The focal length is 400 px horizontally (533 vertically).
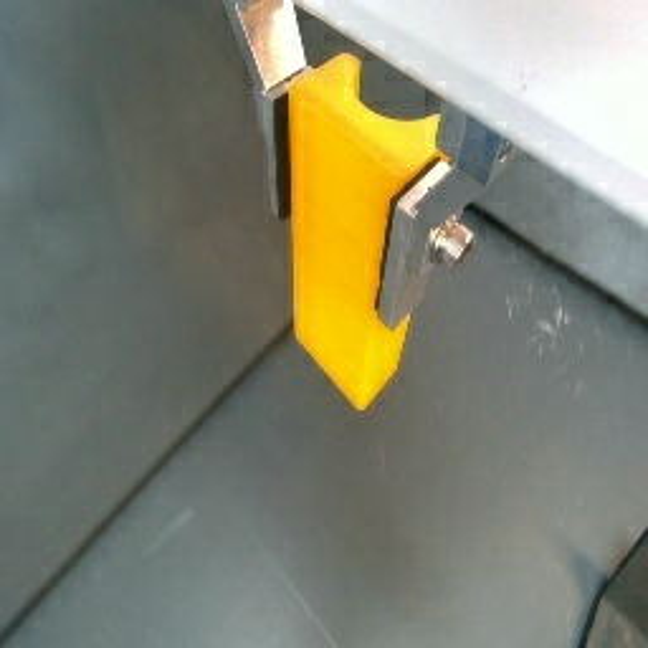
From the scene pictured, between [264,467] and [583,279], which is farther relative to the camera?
[583,279]

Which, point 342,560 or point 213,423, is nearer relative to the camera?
point 342,560

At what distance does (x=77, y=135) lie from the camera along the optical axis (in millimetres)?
204

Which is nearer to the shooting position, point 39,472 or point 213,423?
point 39,472

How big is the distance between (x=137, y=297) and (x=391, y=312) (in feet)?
0.495

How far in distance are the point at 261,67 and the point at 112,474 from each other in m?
0.179

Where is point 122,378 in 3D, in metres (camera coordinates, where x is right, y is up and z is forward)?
(-0.107, -0.021, 0.217)

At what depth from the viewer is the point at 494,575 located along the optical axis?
205 millimetres

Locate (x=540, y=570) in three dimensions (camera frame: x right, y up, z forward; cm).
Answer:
(11.7, -9.6, 20.6)

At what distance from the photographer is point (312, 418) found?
248 mm

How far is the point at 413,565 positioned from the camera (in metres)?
0.208

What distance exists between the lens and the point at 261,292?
26.0 cm

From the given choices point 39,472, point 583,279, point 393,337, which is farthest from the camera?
point 583,279

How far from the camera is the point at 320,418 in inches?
9.77

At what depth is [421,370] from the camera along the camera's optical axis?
262mm

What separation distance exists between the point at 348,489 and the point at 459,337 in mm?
112

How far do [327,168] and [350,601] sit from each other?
161 mm

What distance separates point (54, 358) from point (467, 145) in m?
0.205

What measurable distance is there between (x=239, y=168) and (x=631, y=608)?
27.3 centimetres

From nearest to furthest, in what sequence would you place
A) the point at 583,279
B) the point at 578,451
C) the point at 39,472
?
the point at 39,472 → the point at 578,451 → the point at 583,279

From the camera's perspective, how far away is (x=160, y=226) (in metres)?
0.226

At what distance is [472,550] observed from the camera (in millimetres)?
211

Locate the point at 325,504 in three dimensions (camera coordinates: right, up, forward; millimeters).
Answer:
(5, -76, 224)
